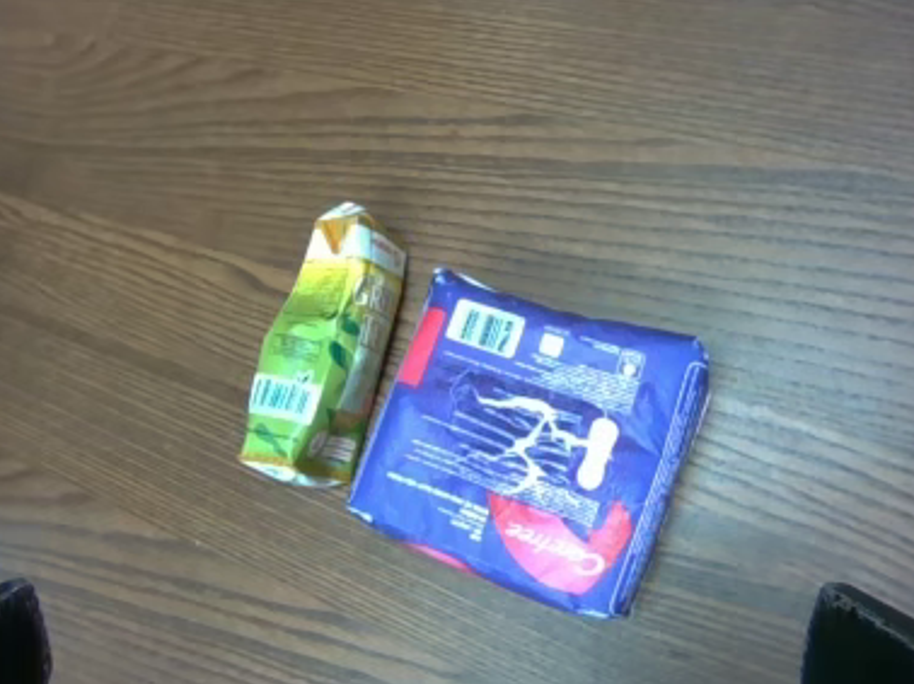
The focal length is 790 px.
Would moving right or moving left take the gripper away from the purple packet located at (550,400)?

left

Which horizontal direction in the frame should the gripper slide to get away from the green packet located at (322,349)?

right

